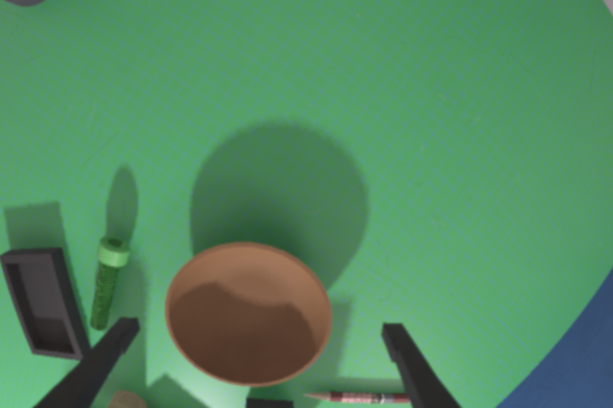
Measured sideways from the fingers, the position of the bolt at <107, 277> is 126 mm to the left.
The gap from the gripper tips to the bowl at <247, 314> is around 154 mm.
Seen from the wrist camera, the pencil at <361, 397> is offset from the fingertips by 77 mm to the right.
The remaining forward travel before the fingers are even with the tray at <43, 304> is 128 mm.
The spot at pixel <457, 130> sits 208 mm from the gripper's fingertips.
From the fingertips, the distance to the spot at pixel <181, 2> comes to 222 mm.
